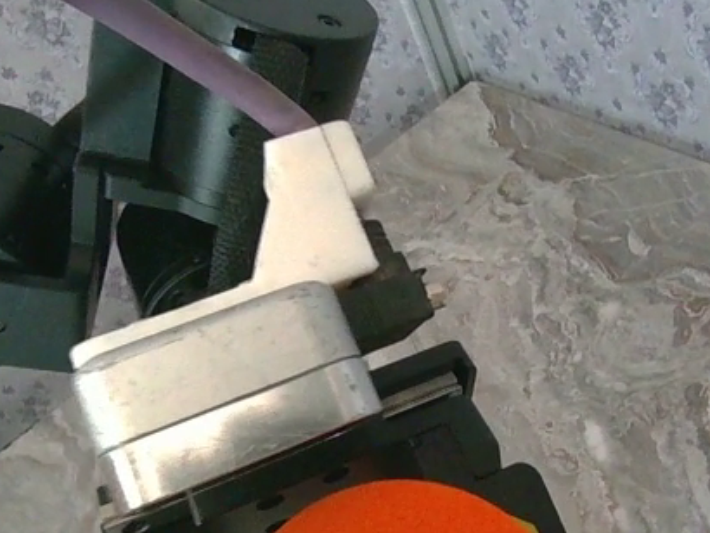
[request] depth of pixel (21, 141) relative to pixel (241, 443), how much more
I need it in millimetres. Don't use digits.
[reply] One hundred eight millimetres.
[request] depth of pixel (606, 165) relative to pixel (490, 340), how much more
I need it in millimetres. Don't use digits.
[reply] Eighty-four millimetres.
[request] depth of pixel (603, 125) relative to pixel (672, 317), how much more
I need it in millimetres. Don't use digits.
[reply] One hundred eighty-two millimetres.
[request] How far is pixel (21, 383) from where the picture was taken? I need it in millimetres. Don't use digits.
[reply] Seven hundred sixty-three millimetres.
[request] Length of the straight line joining pixel (606, 165) and pixel (603, 125)? I need it in millimetres. Don't use digits.
[reply] Sixty-three millimetres.
